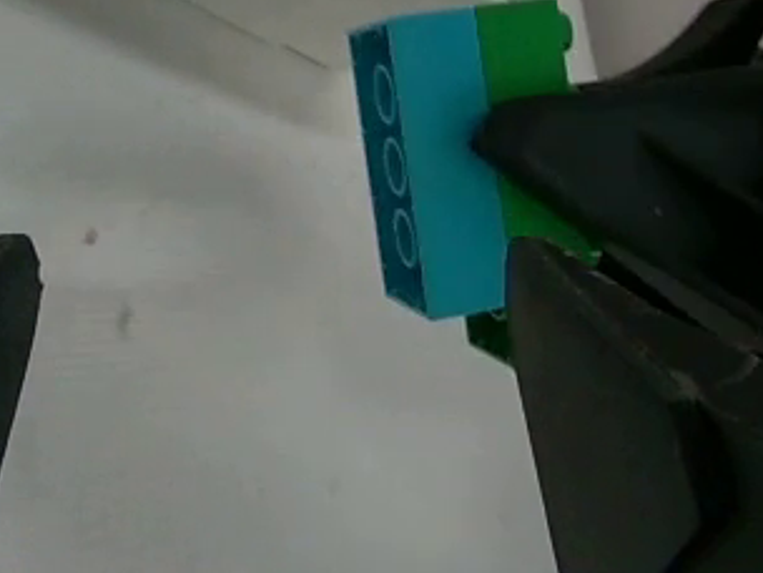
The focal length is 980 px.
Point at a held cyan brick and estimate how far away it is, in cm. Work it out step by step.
Pixel: (422, 149)
Opposite edges: (456, 8), (499, 309)
Size in the image = √((499 − 456)² + (309 − 8)²) = 304 px
Actual size ≈ 6.4 cm
Distance from the camera = focal length × actual size ÷ size in the image = 980 × 6.4 ÷ 304 = 20.6 cm
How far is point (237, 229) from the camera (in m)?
0.354
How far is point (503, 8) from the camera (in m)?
0.209
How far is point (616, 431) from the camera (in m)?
0.099
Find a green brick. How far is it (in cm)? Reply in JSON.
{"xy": [525, 49], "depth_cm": 21.0}
